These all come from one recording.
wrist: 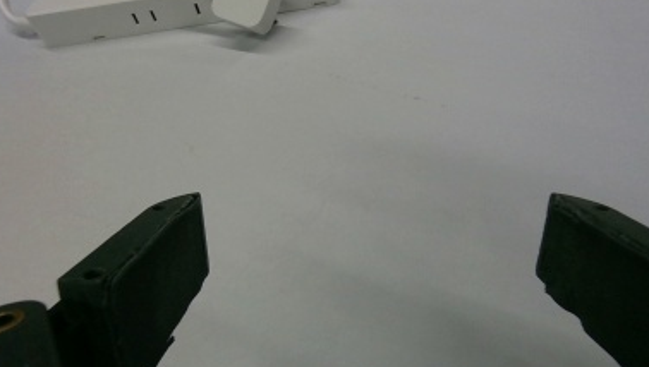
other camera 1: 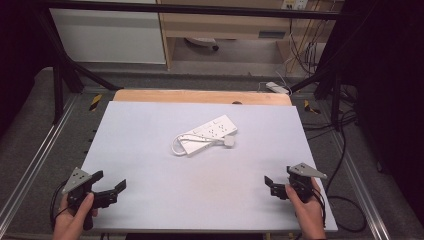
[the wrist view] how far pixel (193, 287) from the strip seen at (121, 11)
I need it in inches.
roughly 9.7 in
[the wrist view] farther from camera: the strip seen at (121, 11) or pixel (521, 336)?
the strip seen at (121, 11)
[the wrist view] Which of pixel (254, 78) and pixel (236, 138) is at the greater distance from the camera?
pixel (254, 78)
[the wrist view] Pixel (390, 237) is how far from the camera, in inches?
roughly 5.8 in
